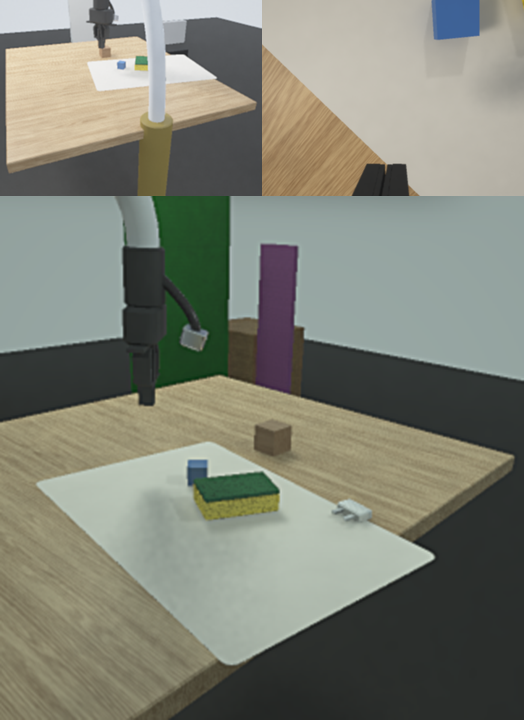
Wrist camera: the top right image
I want to know how far the cube near (456, 14) is from the camera. Use inches.
6.0 inches
Checking: how far is the spot at pixel (517, 144) from my camera right now? Use inches.
8.0 inches
Please compute the straight-line distance between the spot at pixel (379, 41) and the cube near (456, 14). Use inches.
2.7 inches
Give the depth of the spot at pixel (379, 41) relative to the camera. Use inches.
7.5 inches
